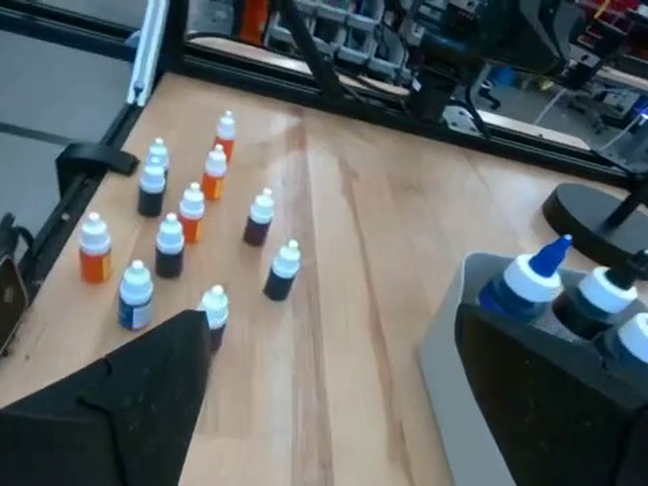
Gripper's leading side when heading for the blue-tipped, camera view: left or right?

right

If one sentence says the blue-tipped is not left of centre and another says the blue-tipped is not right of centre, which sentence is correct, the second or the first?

the first

